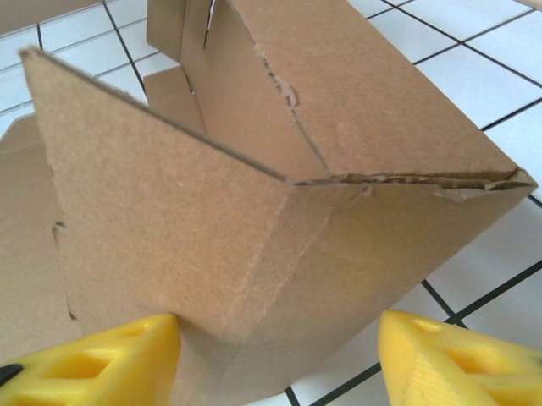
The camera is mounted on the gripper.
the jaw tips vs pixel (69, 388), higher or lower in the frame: Higher.
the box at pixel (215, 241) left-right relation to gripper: Left.
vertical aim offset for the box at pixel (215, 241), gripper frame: 0.036 metres up.
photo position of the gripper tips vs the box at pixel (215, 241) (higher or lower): Lower.
